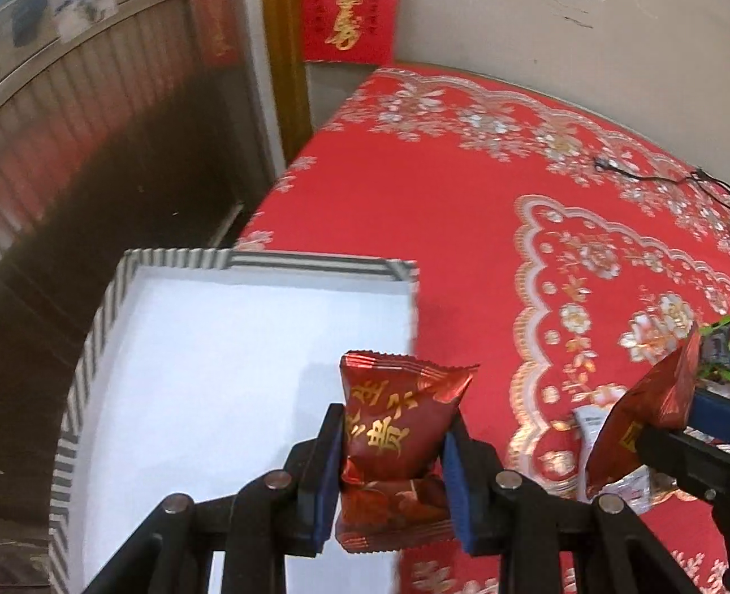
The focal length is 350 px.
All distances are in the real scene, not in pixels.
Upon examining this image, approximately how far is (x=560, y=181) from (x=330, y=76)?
0.47 metres

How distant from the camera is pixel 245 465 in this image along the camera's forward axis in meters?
0.18

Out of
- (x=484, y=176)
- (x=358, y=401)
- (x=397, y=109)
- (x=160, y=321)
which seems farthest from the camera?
(x=397, y=109)

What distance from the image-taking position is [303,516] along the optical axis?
6.7 centimetres

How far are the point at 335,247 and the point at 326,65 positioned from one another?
19.21 inches

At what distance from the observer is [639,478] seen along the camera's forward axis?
0.494ft

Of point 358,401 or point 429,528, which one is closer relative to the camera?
point 429,528

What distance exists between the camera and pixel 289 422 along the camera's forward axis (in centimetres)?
19.3

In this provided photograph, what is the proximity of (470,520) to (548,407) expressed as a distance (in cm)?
16.6

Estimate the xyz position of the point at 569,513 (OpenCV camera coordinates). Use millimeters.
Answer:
(48, 50, 59)

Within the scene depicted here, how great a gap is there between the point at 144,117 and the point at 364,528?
17.80 inches

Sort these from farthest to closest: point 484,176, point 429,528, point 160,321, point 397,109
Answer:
point 397,109 → point 484,176 → point 160,321 → point 429,528

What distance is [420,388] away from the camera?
105 mm

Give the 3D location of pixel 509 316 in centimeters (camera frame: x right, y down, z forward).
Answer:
(10.3, 1.3, 23.3)

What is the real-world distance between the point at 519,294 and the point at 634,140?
0.46 metres

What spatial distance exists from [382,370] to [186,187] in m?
0.45

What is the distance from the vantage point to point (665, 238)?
0.29 m

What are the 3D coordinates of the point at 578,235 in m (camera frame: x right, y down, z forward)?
(0.198, -0.061, 0.279)

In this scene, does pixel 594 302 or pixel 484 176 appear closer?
pixel 594 302

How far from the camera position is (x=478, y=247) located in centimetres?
26.7

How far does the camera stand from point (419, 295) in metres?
0.24

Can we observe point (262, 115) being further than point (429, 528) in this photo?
Yes

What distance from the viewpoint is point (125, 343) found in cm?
21.9
